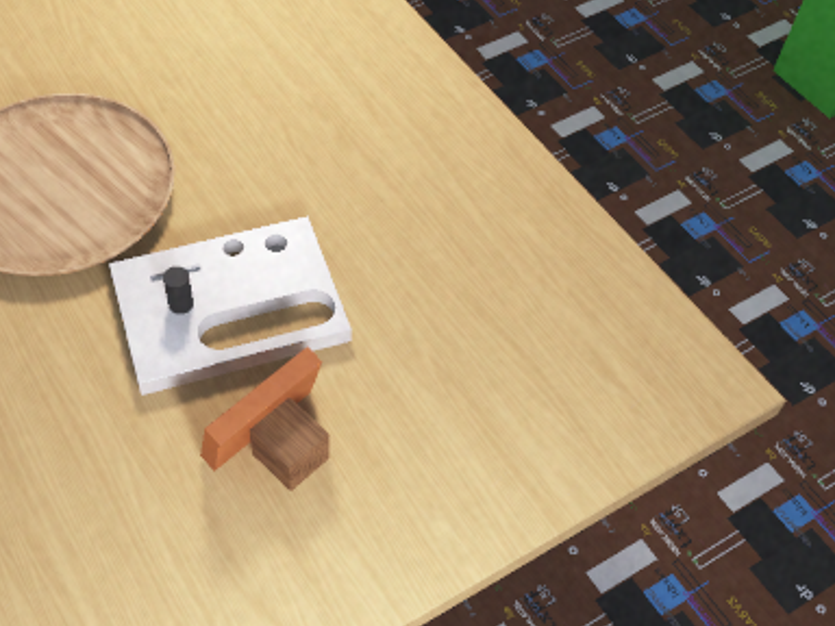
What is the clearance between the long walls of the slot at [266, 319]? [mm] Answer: 43 millimetres.
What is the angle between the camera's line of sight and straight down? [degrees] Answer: 35 degrees.
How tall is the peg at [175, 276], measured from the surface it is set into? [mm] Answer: 44 millimetres.
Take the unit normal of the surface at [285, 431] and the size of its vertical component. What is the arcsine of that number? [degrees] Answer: 90 degrees.
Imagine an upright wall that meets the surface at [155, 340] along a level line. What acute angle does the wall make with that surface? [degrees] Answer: 90 degrees.
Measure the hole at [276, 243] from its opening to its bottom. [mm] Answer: 17 millimetres.
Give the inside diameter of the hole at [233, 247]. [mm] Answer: 22 millimetres.
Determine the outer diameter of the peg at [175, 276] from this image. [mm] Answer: 24 millimetres.
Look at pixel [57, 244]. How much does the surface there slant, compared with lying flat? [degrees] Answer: 0 degrees.
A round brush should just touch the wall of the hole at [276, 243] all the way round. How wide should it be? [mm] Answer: 23 millimetres.
